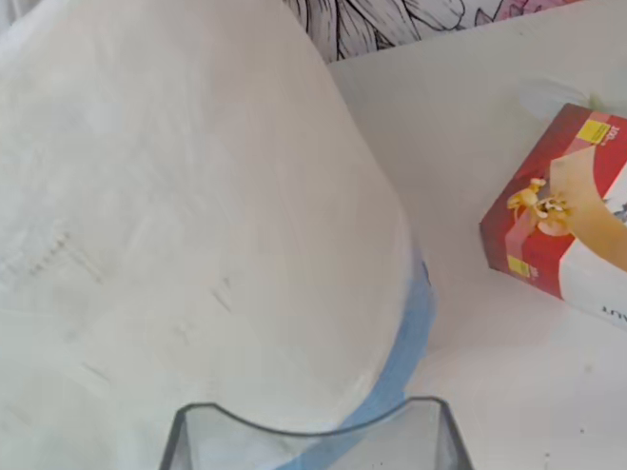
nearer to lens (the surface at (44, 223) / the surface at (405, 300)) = surface at (44, 223)
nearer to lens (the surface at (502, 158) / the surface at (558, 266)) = surface at (558, 266)
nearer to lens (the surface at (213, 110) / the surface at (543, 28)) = surface at (213, 110)
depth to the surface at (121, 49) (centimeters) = 18.4
